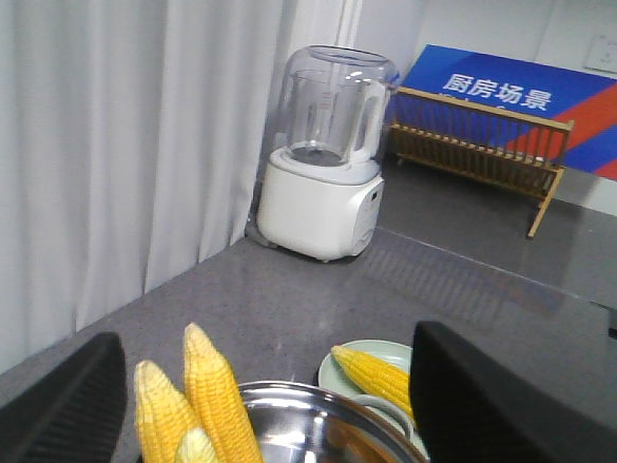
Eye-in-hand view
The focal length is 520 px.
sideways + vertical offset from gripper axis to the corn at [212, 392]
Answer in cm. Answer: It's 3.8 cm to the left and 19.2 cm down.
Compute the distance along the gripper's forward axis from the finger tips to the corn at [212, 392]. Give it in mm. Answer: About 228 mm along the axis.
